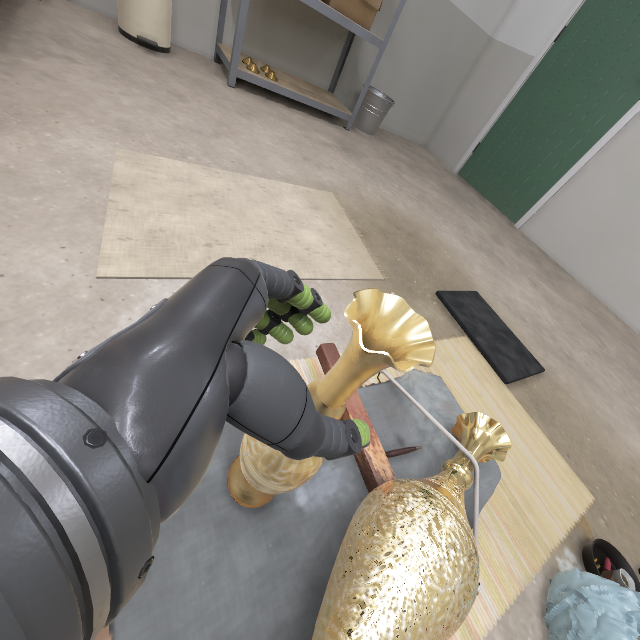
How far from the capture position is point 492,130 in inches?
99.73

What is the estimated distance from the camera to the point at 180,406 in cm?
7.3

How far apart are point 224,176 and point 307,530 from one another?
1.075m

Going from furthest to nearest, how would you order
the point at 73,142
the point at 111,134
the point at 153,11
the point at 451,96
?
1. the point at 451,96
2. the point at 153,11
3. the point at 111,134
4. the point at 73,142

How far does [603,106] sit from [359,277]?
7.748ft

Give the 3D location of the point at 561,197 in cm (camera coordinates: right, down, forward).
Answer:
(176.9, -89.7, 215.7)

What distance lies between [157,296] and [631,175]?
2752mm

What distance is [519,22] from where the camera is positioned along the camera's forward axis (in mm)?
2321

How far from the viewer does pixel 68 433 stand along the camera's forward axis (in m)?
0.054

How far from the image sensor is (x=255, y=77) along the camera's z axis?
1.738m

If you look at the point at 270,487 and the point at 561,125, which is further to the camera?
the point at 561,125

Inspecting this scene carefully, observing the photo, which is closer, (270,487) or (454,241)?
(270,487)

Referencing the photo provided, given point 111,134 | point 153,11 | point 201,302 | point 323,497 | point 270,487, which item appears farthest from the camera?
point 153,11

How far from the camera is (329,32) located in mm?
2060

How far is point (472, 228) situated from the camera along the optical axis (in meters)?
1.883

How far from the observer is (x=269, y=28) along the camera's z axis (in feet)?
6.323

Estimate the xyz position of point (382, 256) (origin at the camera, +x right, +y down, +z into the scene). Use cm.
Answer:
(24.3, -24.7, 114.7)

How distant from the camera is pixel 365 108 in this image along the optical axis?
2.257 m

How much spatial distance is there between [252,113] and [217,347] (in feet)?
6.250

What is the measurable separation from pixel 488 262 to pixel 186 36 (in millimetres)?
2263

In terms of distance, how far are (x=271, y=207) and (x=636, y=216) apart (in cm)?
231.4

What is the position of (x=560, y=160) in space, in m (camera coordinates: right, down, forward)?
(1.758, -1.166, 2.152)

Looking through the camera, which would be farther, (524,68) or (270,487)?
(524,68)
